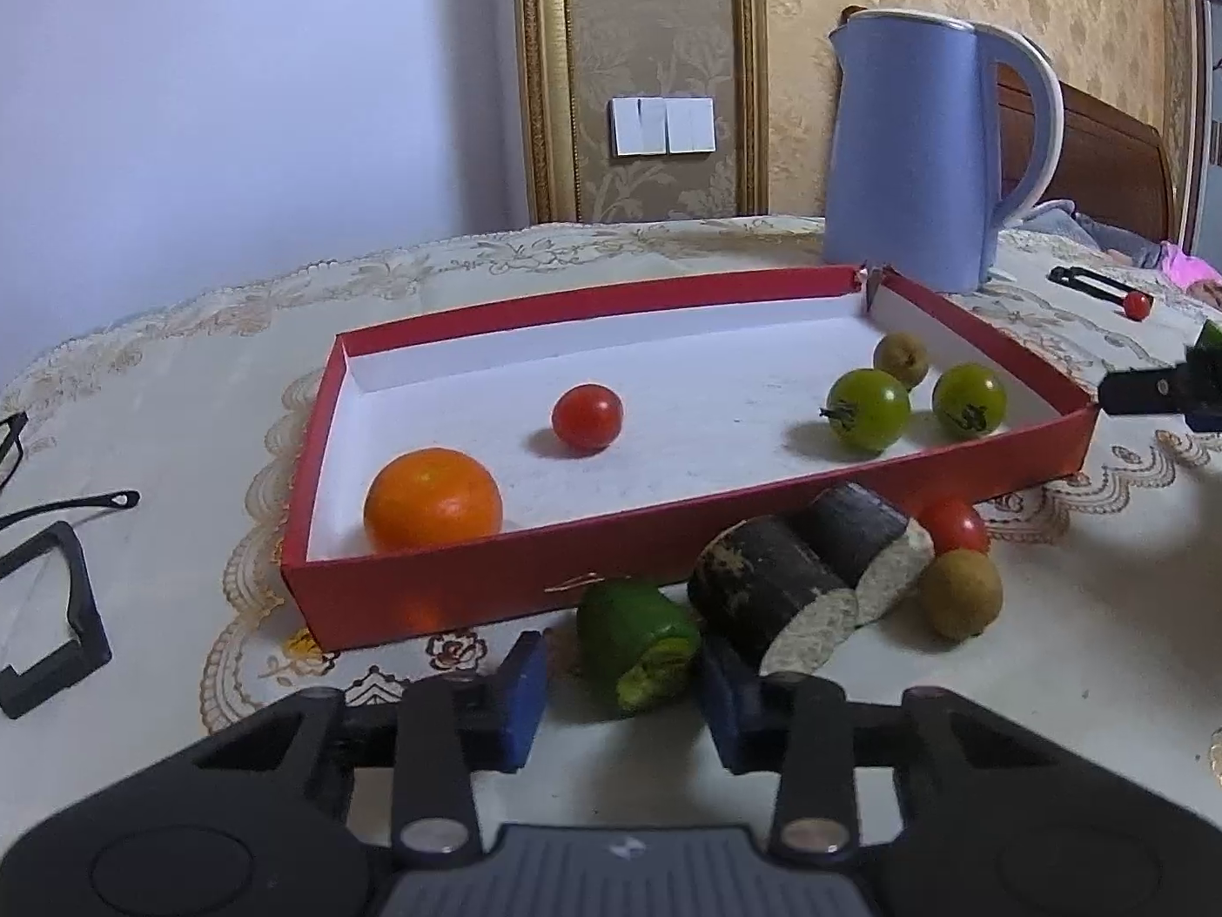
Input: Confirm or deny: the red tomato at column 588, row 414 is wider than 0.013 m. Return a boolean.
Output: true
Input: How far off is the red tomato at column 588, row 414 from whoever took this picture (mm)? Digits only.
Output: 243
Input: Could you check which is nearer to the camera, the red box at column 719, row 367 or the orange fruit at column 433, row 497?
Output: orange fruit
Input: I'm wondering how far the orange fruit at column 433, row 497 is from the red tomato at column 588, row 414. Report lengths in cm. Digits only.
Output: 8.1
